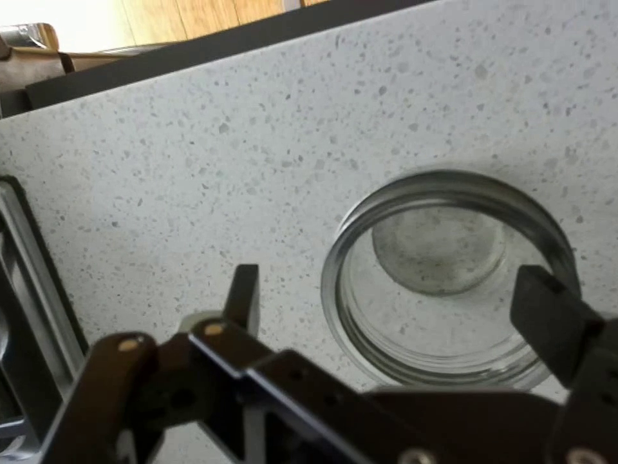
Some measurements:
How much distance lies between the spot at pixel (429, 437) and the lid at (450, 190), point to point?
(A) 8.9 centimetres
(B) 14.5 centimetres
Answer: (B) 14.5 centimetres
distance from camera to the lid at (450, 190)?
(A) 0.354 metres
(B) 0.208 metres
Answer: (B) 0.208 metres
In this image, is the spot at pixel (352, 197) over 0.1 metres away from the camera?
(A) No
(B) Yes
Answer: (B) Yes
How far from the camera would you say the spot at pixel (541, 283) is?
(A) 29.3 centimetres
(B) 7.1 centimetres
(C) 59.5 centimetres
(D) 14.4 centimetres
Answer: (D) 14.4 centimetres
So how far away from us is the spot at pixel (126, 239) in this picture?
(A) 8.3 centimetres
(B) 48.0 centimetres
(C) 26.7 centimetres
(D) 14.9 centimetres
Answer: (C) 26.7 centimetres
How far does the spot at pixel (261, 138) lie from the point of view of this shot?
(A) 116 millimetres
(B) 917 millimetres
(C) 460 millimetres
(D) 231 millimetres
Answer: (D) 231 millimetres
